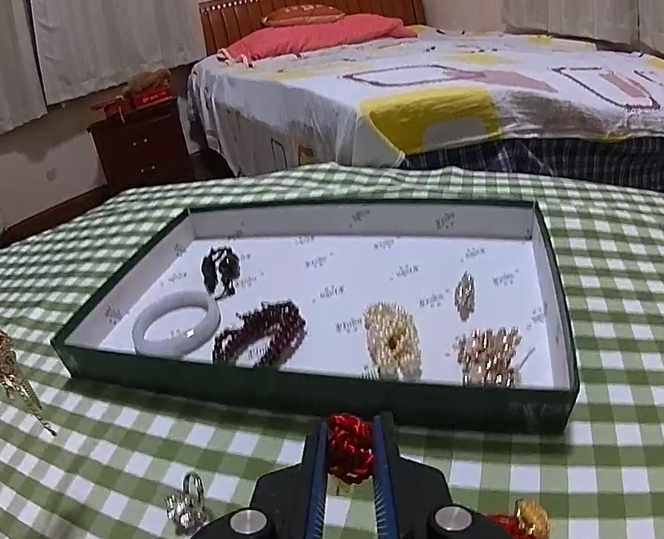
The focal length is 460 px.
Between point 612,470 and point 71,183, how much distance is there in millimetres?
2754

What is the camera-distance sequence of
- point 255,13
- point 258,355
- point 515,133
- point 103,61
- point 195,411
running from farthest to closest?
point 255,13 → point 103,61 → point 515,133 → point 258,355 → point 195,411

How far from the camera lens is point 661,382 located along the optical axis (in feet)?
0.686

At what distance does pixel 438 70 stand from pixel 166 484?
34.67 inches

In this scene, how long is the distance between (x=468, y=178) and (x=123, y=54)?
224.5 cm

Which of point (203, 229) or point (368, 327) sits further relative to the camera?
point (203, 229)

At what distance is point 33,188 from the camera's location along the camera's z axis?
2.213m

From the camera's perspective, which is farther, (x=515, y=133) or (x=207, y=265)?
(x=515, y=133)

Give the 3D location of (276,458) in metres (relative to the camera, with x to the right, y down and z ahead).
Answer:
(-0.029, 0.095, 0.215)

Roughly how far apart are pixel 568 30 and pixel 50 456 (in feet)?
6.895

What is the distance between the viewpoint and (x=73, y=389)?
28.4 cm

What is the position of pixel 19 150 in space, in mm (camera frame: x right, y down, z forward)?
(-1760, -721, 2085)

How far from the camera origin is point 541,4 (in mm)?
1651

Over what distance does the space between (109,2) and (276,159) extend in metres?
1.804

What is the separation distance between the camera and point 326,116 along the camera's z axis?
2.250ft

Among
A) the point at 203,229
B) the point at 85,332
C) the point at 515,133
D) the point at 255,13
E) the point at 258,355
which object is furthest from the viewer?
the point at 255,13

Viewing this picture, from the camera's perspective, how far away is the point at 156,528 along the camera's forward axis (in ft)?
0.604

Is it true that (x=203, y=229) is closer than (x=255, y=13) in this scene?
Yes

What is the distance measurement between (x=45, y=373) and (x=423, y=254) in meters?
0.317

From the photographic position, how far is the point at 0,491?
0.677ft

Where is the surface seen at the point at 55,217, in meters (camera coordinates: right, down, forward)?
(-1.547, -0.331, 2.225)

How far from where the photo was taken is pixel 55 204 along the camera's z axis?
7.590 ft

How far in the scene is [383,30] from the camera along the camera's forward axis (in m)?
2.064
